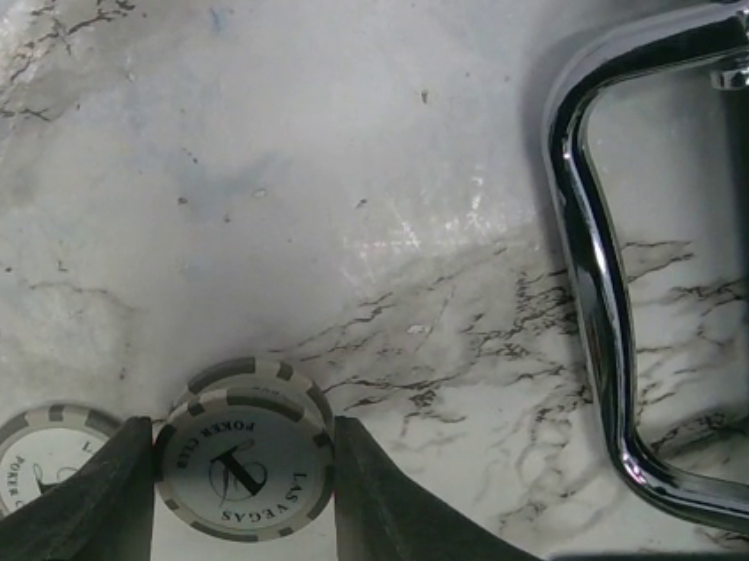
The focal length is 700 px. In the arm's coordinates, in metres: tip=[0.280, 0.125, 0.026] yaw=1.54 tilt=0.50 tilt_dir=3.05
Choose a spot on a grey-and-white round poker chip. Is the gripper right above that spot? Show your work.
Grey-and-white round poker chip: pixel (38, 450)
Spot straight below the gripper: (249, 435)
Gap right in the image ≈ -0.051 m
Gap up in the image ≈ -0.010 m
Image right, in the arm's axes = (cos(yaw), sin(yaw)) = (cos(1.54), sin(1.54)) = (0.031, 1.000)
Image up, in the arm's axes = (-sin(yaw), cos(yaw)) = (-1.000, 0.031)
Move = gap right · image right + gap up · image up = -0.051 · (0.031, 1.000) + (-0.010) · (-1.000, 0.031) = (0.008, -0.051) m
New position = tip + move = (0.280, 0.125) + (0.008, -0.051) = (0.288, 0.074) m
Length of the move = √(0.008² + (-0.051)²) = 0.052 m
Lined up (within 0.02 m)? 0.052 ≥ 0.02, so no
